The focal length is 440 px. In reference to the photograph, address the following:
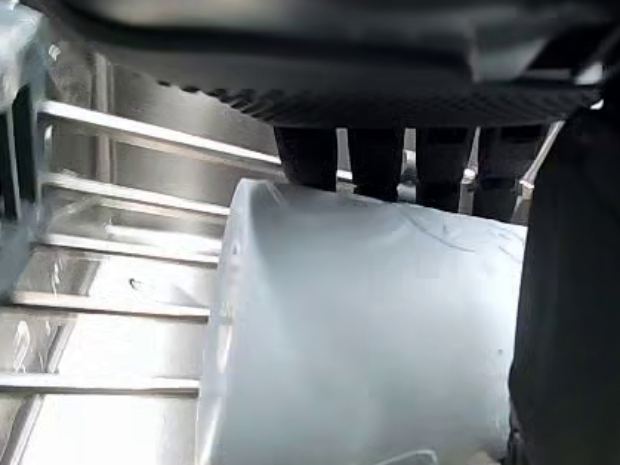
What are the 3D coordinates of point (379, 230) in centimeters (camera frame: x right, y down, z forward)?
(1.6, -0.1, 10.2)

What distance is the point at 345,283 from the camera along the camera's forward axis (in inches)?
3.66

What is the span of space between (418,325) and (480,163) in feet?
0.193

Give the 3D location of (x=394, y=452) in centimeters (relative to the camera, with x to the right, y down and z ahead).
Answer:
(1.7, 4.5, 8.7)

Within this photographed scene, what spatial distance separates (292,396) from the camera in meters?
0.084

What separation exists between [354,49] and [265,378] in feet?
0.197

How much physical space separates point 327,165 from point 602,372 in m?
0.091

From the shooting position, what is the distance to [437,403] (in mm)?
87

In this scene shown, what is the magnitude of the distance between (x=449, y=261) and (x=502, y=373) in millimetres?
27

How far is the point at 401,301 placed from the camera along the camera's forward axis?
0.092 meters

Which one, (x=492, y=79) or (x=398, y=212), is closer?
(x=492, y=79)

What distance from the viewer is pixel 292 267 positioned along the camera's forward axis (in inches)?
3.68

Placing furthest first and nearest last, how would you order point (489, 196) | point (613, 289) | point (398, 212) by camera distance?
1. point (489, 196)
2. point (398, 212)
3. point (613, 289)

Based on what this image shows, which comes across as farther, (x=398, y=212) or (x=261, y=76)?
(x=398, y=212)

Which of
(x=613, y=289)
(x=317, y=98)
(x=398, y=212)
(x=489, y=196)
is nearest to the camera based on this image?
(x=613, y=289)

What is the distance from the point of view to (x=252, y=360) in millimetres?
85

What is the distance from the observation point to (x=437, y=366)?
0.088 meters

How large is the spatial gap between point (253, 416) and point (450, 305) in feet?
0.150

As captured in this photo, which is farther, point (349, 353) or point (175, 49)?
point (349, 353)

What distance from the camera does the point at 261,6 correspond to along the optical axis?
48 millimetres

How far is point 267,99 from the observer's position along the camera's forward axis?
0.074 metres

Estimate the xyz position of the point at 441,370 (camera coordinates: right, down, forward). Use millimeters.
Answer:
(27, 29, 88)

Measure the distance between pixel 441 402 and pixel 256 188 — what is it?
0.063 m
